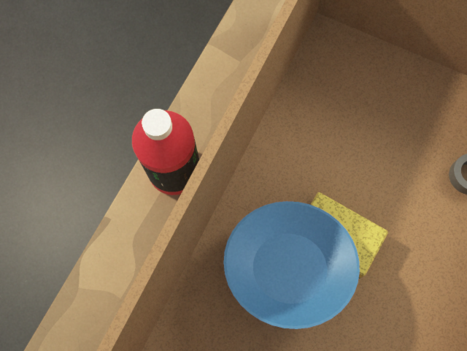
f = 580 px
camera to the bottle seen at (166, 150) longer than camera to point (360, 17)?
=> No.
camera to the plate seen at (291, 265) longer than camera to point (111, 46)?
=> No.
camera to point (112, 341) longer than camera to point (77, 137)?
=> No.
camera to point (309, 28) longer than camera to point (344, 237)?
=> Yes.
distance camera point (372, 146)
Tell me briefly.
=> The range from the camera to point (372, 146) is 75.6 cm.
